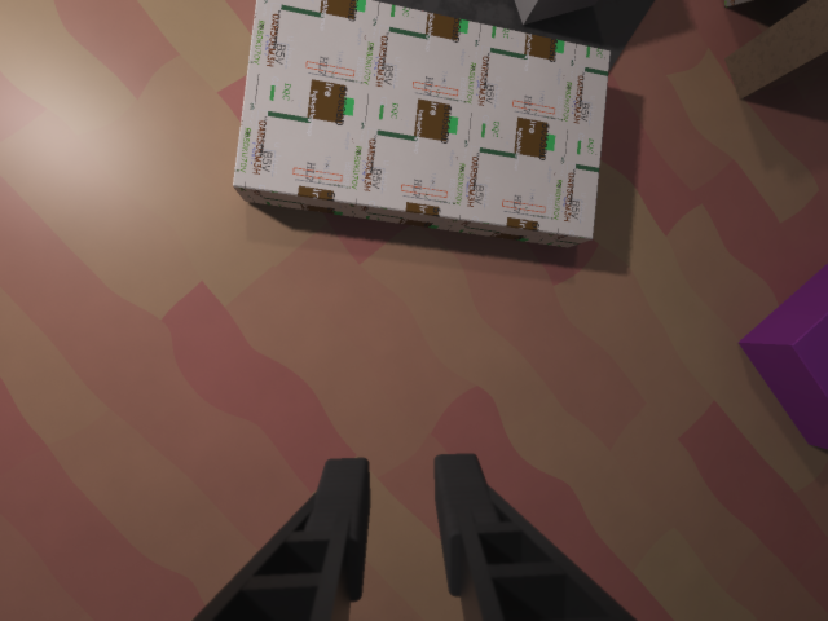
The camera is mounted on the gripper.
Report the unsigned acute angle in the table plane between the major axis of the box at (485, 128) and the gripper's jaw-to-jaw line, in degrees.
about 8 degrees
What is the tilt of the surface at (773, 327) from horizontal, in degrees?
about 90 degrees
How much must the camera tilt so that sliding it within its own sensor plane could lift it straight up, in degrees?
about 81 degrees
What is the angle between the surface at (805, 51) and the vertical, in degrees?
about 0 degrees
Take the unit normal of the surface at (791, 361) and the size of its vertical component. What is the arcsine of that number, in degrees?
about 0 degrees
